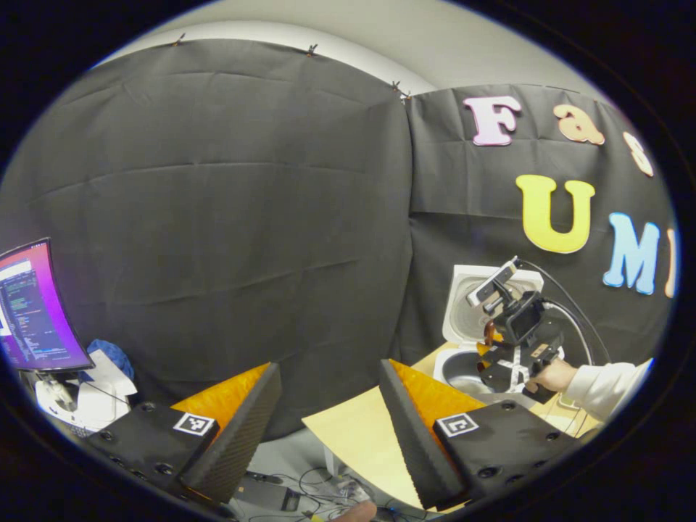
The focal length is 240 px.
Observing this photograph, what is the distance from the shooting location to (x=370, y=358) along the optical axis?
113.0 centimetres

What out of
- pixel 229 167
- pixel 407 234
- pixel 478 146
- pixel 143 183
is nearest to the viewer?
pixel 143 183

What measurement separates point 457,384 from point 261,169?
962 mm

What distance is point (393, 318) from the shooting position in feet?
3.886

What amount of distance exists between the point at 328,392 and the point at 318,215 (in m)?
0.973

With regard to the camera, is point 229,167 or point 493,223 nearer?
point 229,167

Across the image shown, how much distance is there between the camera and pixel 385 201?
1.027 m

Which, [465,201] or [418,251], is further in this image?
[418,251]

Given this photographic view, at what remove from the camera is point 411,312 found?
1234 millimetres

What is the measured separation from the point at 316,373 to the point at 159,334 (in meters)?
0.705

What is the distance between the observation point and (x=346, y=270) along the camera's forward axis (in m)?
0.941

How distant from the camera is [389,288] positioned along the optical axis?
113.3 cm

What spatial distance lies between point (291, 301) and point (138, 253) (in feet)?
1.769

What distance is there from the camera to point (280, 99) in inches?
23.21

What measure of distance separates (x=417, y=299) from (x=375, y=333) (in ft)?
1.003

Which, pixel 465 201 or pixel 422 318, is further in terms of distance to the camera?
pixel 422 318

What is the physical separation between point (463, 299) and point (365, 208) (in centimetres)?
59.0

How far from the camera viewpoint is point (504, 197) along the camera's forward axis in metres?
0.785

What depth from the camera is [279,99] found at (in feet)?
1.922

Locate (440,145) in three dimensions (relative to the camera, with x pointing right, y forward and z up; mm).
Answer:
(486, 984, 671)

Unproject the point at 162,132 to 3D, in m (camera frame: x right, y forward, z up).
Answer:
(-0.490, 0.375, 0.407)

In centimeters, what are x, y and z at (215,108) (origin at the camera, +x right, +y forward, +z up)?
(-38.0, 45.8, 52.6)

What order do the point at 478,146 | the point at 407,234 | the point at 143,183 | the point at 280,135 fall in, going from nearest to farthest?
the point at 143,183 → the point at 280,135 → the point at 478,146 → the point at 407,234
